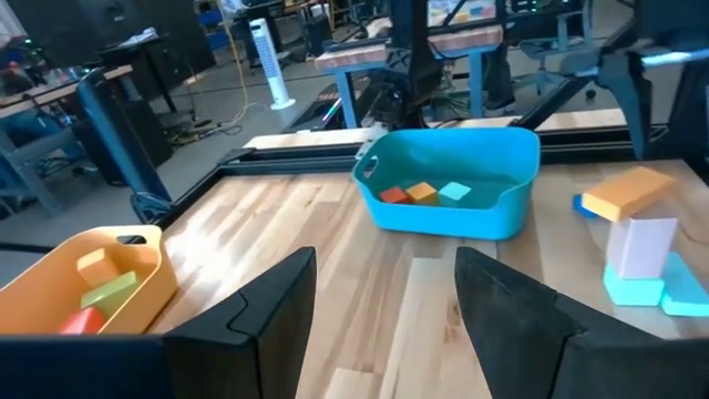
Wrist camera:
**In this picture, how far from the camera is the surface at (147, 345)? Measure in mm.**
~35 mm.

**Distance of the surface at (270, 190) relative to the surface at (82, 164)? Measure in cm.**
~360.6 cm.

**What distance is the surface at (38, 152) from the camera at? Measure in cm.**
~276.2 cm.

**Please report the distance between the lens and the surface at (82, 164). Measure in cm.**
~329.6 cm.

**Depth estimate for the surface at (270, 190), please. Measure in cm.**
~62.1 cm.

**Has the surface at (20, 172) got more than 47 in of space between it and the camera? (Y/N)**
Y.

